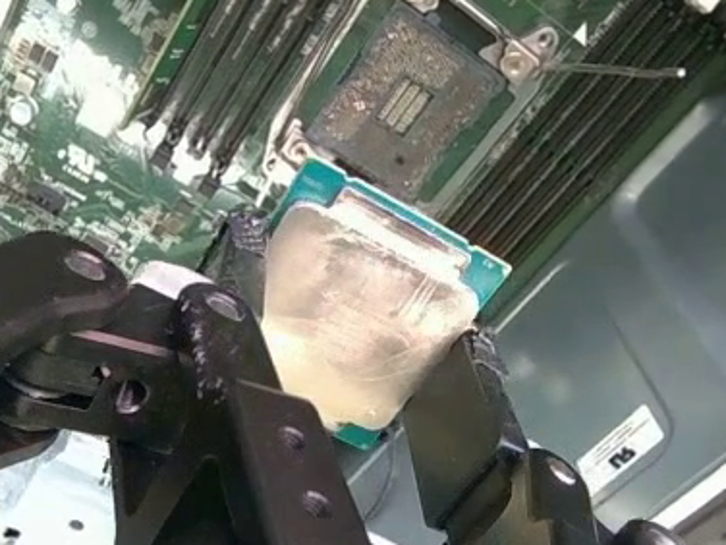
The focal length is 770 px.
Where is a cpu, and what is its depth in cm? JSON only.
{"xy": [362, 315], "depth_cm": 14.6}
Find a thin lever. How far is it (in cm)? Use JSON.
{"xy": [616, 72], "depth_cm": 27.8}
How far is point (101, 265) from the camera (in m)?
0.105
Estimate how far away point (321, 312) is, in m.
0.145
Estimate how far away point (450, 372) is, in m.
0.148
